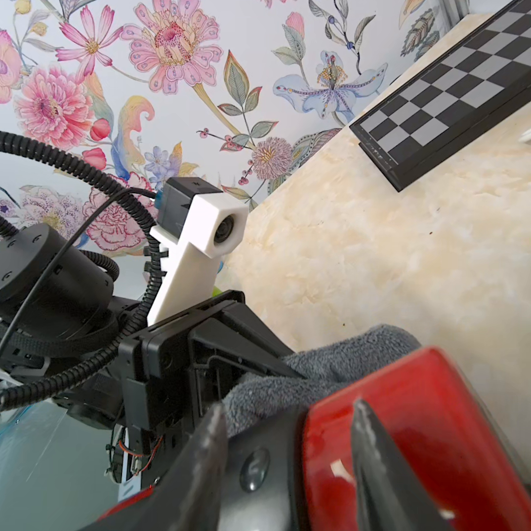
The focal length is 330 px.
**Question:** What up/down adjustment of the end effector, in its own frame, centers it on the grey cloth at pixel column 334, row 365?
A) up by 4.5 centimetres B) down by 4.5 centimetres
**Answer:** B) down by 4.5 centimetres

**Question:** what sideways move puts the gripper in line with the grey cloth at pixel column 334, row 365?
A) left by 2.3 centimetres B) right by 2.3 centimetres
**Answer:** B) right by 2.3 centimetres

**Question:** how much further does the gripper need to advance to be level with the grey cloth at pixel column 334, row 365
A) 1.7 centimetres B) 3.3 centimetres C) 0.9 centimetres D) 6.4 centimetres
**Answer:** D) 6.4 centimetres

